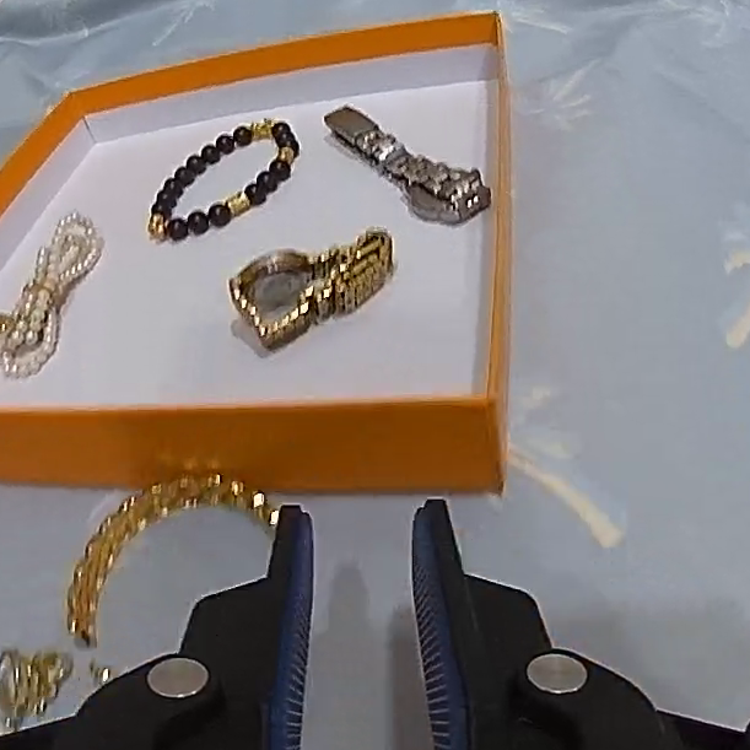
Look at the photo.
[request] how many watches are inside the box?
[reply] there are two watches in the box.
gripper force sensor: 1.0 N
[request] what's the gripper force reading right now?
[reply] the gripper force sensor reads 1.0 N.
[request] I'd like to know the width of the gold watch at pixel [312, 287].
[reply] 22 mm
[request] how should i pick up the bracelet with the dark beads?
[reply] grip it gently by a few beads and lift slowly so you don't strain or snap the string.
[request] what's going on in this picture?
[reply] a two-jawed gripper is open in front of a shallow box holding watches and beaded jewelry, with more gold-colored jewelry lying on the pale patterned cloth outside it.
